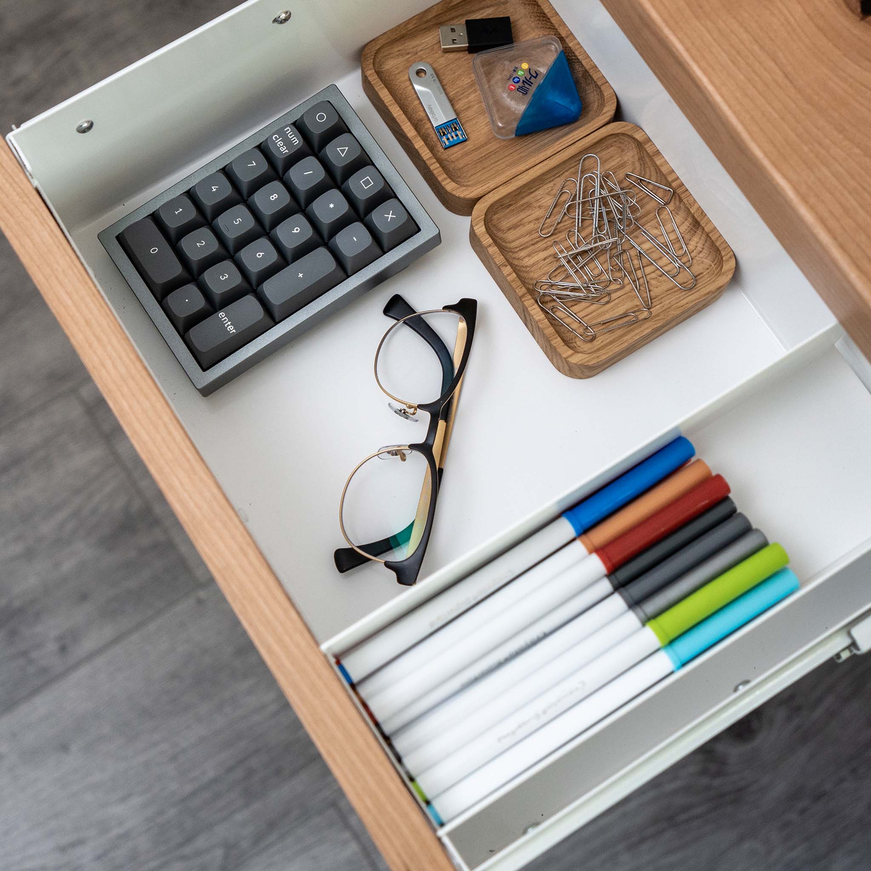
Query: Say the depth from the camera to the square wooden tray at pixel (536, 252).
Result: 57.5 cm
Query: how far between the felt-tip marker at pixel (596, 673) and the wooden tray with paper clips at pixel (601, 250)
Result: 18.9 cm
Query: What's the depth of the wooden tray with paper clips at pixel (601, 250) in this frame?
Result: 57.6 cm
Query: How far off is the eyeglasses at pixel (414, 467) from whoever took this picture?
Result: 56.8 cm
